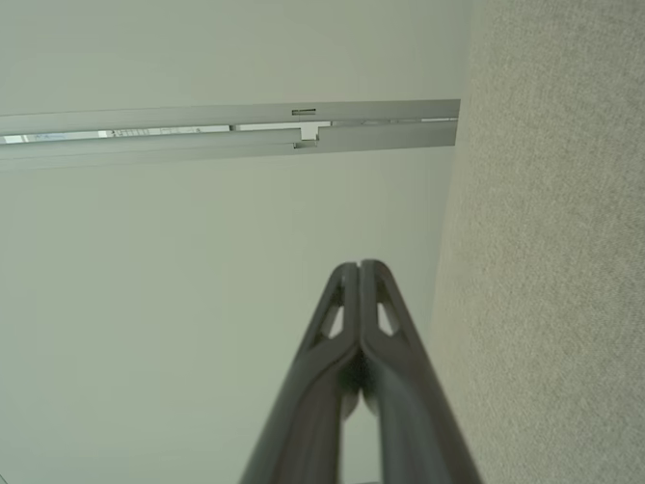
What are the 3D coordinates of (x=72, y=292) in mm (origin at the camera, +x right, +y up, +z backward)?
(-408, -83, -789)

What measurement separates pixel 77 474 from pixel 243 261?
27.85 inches

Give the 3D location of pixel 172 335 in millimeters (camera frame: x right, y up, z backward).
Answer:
(-264, -165, -848)

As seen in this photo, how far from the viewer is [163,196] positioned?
2.301ft

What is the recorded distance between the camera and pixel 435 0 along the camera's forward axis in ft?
1.889

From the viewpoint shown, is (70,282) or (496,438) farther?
(70,282)

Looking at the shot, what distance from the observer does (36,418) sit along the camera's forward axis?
3.145ft

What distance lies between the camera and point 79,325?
82.9 centimetres

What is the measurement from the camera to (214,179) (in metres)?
0.690

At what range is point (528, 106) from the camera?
24.3 centimetres

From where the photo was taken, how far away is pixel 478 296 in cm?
32.9

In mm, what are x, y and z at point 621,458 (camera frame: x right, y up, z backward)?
(125, -91, -190)

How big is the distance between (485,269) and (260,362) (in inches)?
25.81

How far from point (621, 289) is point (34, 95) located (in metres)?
0.688

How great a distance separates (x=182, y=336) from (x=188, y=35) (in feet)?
1.666

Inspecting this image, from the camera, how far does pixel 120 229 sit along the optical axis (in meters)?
0.730

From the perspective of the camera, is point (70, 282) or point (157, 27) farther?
point (70, 282)

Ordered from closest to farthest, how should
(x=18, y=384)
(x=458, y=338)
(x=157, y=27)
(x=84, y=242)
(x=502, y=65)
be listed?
(x=502, y=65)
(x=458, y=338)
(x=157, y=27)
(x=84, y=242)
(x=18, y=384)

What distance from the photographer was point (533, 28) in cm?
23.4

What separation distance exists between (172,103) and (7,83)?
20.5 cm

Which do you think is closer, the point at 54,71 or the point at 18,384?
the point at 54,71

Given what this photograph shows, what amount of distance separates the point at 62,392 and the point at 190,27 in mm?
730

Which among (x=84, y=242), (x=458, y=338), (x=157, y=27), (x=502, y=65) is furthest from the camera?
(x=84, y=242)
